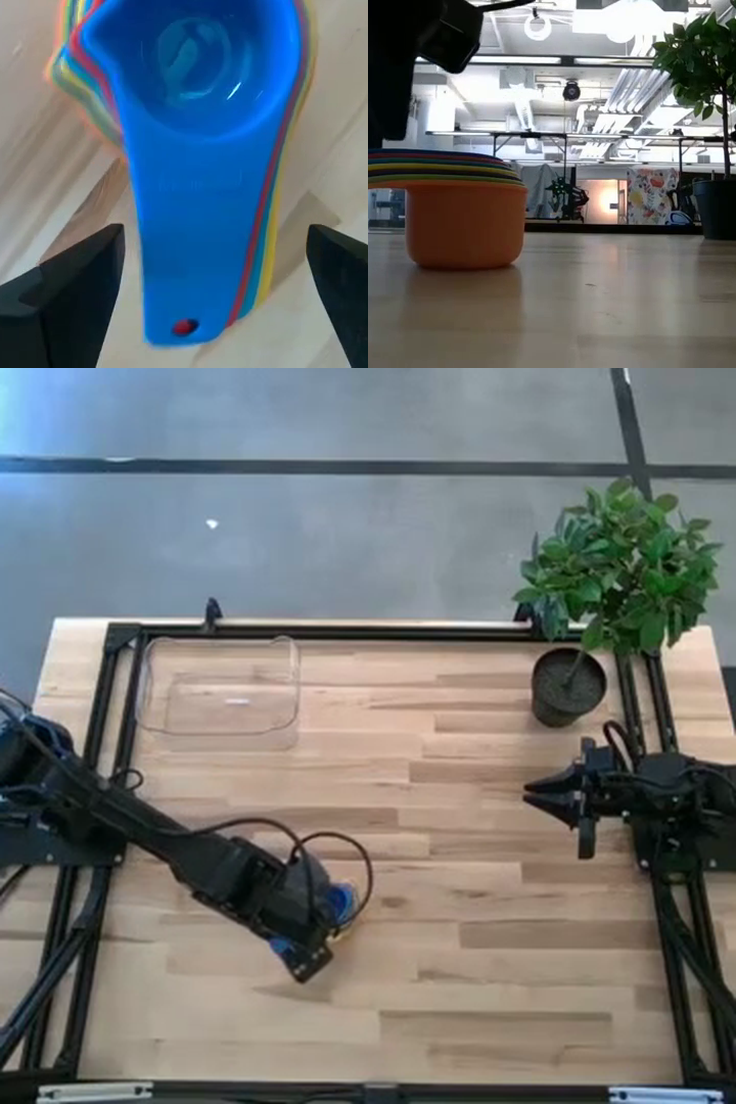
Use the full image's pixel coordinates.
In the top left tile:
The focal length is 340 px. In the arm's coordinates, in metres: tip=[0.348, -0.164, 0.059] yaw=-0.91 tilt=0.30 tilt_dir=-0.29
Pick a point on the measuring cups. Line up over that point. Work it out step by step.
Measuring cups: pixel (198, 75)
Spot straight below the gripper: (220, 241)
Gap right in the image ≈ -0.007 m
Gap up in the image ≈ 0.051 m
Image right, in the arm's axes = (cos(yaw), sin(yaw)) = (cos(-0.91), sin(-0.91)) = (0.614, -0.790)
Image up, in the arm's axes = (-sin(yaw), cos(yaw)) = (0.790, 0.614)
Move = gap right × image right + gap up × image up = -0.007 × (0.614, -0.790) + 0.051 × (0.790, 0.614) = (0.036, 0.037) m
Target = tip + move = (0.348, -0.164) + (0.036, 0.037) = (0.384, -0.127) m
Length of the move = √(0.036² + 0.037²) = 0.052 m
Lined up already (within 0.02 m)? 0.052 ≥ 0.02, so no
